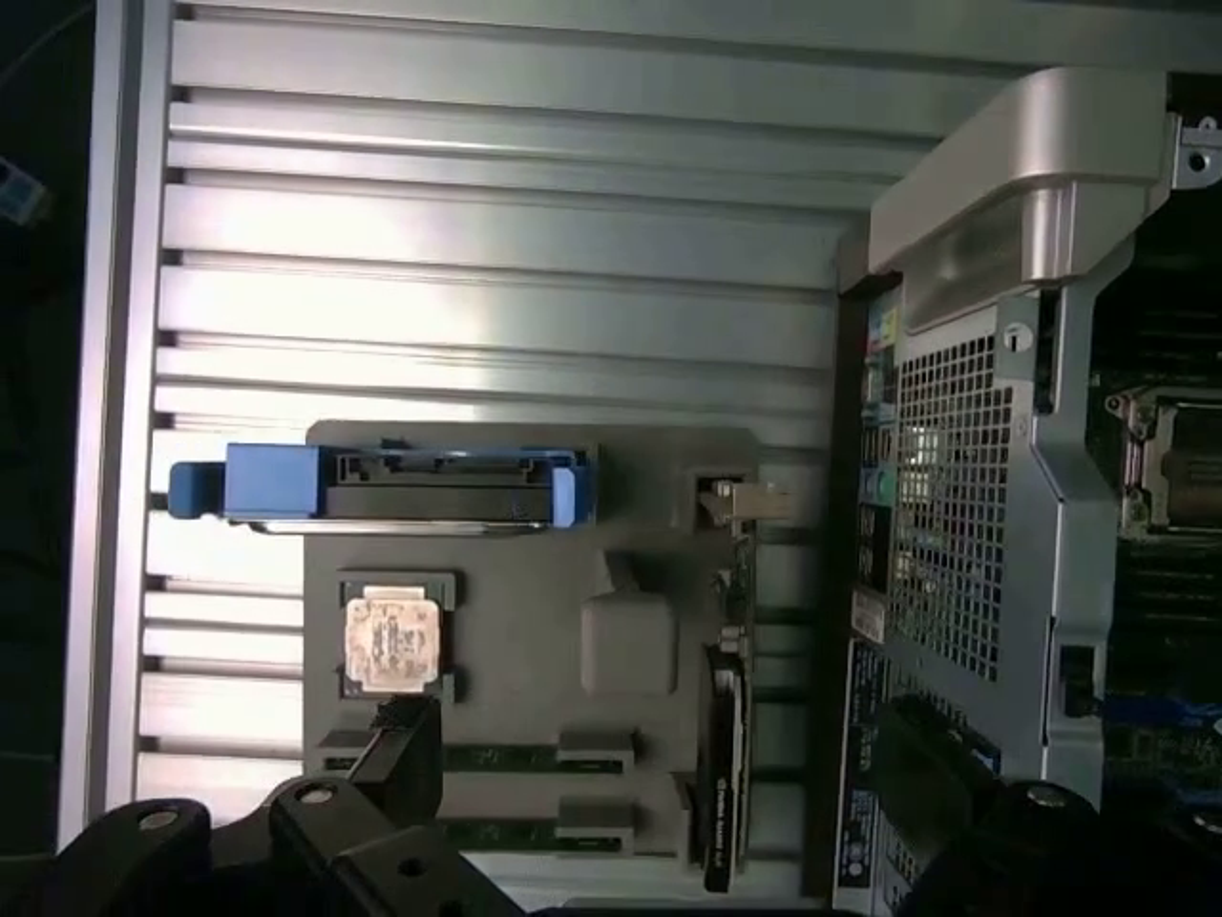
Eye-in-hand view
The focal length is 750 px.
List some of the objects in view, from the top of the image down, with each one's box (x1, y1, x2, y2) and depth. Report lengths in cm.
1. silver computer case: [857, 69, 1222, 804], 22.8 cm
2. gray foam tray: [304, 422, 758, 854], 35.8 cm

